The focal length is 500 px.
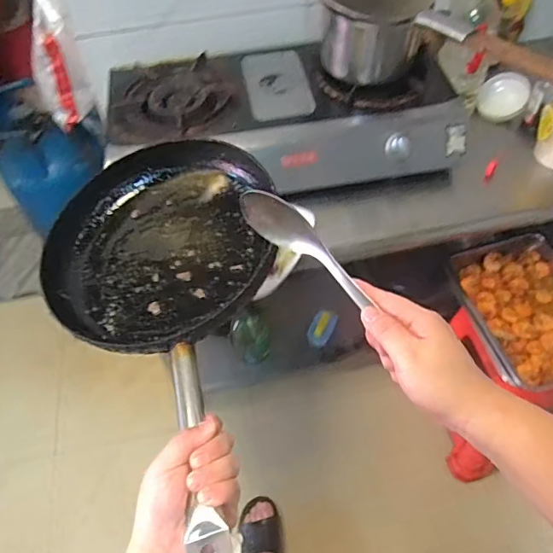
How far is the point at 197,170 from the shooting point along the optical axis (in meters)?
0.739

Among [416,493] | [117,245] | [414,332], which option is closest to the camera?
[414,332]

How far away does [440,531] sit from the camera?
1.356 metres

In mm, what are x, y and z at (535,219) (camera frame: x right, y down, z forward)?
(582, -128, 1134)

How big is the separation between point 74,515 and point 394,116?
4.501ft

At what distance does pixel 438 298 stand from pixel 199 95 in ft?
2.876

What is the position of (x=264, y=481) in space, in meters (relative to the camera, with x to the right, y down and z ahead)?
(-0.033, 0.595, 1.462)

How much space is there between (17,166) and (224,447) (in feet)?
4.206

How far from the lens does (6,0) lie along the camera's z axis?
2.068 meters

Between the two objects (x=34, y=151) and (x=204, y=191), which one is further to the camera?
(x=34, y=151)

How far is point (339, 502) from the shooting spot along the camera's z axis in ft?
4.764

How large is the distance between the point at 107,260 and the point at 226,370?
2.679 feet

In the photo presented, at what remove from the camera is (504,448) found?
36.8 cm

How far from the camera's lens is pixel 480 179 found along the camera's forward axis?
1063 millimetres

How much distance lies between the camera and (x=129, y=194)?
0.744m

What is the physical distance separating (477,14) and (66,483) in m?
1.592

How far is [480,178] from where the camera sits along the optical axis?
1.063 m

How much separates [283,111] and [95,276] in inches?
20.62

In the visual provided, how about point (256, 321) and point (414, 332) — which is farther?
point (256, 321)

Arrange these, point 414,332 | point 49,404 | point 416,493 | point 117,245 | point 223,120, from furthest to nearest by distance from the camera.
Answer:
point 49,404
point 416,493
point 223,120
point 117,245
point 414,332

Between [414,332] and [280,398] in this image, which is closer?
[414,332]

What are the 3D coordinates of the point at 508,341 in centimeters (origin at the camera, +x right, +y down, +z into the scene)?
(46.8, 13.2, 101.8)

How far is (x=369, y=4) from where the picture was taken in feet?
3.188
